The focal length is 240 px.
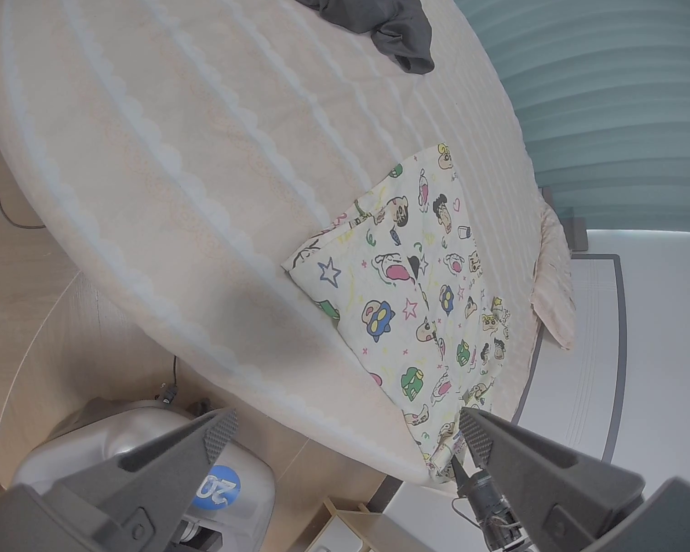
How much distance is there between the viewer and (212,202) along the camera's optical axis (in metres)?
0.166

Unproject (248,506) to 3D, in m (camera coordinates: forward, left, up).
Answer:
(0.304, 0.187, -0.431)

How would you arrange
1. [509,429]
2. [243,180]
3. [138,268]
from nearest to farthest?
[509,429] → [138,268] → [243,180]

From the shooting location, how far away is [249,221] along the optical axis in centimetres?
18.4

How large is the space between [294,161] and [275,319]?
14.6 centimetres

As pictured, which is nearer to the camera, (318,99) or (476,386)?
(318,99)

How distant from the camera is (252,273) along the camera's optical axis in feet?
0.607

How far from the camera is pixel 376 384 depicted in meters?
0.265

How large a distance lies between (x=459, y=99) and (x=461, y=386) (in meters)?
0.634

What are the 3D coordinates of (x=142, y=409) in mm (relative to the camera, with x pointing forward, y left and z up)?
(266, 324, -203)

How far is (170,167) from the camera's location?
5.71 inches

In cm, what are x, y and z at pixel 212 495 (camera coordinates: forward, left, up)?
(26.9, 23.2, -37.0)

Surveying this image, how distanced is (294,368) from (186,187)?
0.177 metres

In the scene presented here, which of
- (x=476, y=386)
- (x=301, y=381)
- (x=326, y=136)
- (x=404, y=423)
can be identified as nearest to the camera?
(x=301, y=381)

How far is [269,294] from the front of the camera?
193mm

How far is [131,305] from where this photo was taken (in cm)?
14.1

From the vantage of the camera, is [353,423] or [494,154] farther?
[494,154]

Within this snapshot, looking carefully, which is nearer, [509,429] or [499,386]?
[509,429]

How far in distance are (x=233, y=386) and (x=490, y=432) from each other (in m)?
0.198

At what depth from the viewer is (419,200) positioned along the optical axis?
0.313m

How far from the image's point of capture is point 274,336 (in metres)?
0.194

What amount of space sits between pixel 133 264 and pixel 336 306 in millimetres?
169

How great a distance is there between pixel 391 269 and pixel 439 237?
138mm
